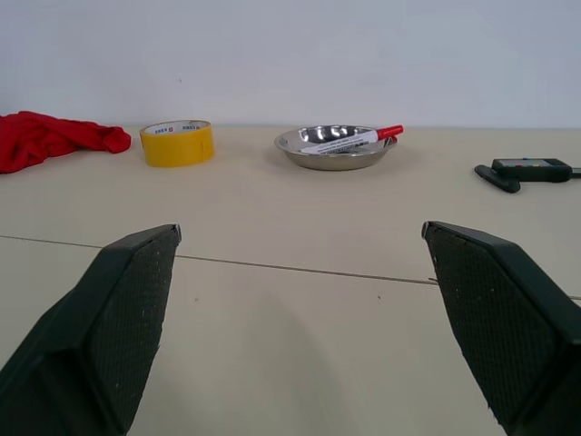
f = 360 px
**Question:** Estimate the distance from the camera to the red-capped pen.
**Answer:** 462mm

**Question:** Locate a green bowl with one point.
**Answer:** I can't answer that: there isn't a green bowl in the photo.

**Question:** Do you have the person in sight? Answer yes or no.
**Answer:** no

